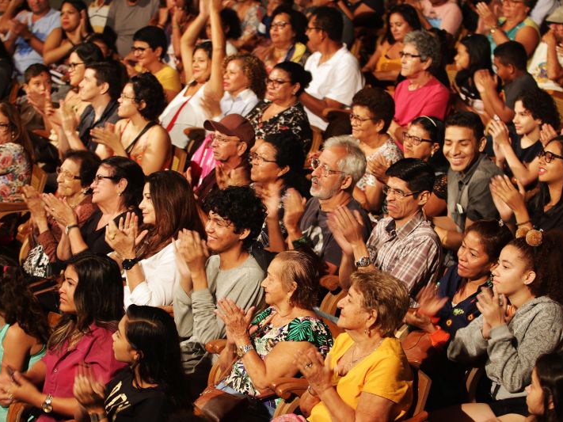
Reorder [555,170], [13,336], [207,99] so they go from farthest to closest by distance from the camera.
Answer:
[207,99] → [555,170] → [13,336]

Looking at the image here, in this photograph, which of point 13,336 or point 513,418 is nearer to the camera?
point 513,418

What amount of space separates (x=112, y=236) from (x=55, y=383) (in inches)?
77.7

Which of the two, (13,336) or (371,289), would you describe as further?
(13,336)

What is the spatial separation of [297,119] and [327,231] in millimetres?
2207

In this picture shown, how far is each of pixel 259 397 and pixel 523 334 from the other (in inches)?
40.6

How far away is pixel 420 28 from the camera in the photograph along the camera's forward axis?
559 inches

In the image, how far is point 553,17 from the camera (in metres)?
13.3

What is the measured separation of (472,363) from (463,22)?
30.3ft

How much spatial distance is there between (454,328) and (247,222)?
1.16 meters

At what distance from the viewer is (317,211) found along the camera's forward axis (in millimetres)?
9484

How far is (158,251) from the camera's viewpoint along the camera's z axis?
873 cm

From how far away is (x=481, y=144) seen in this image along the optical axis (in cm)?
984

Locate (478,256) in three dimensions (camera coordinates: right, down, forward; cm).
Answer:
(85, 20, 746)

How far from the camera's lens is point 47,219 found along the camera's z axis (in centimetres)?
1038

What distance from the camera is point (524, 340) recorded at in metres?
6.47

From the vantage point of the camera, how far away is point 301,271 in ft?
22.6

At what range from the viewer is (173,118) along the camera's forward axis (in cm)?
1318

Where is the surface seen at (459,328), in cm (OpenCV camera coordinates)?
(74, 49, 711)

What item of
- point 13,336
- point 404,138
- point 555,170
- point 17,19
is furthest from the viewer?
point 17,19

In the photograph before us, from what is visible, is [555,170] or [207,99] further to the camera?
[207,99]

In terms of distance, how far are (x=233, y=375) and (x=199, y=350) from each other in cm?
79

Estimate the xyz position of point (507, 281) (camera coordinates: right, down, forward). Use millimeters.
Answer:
(888, 277, 6781)
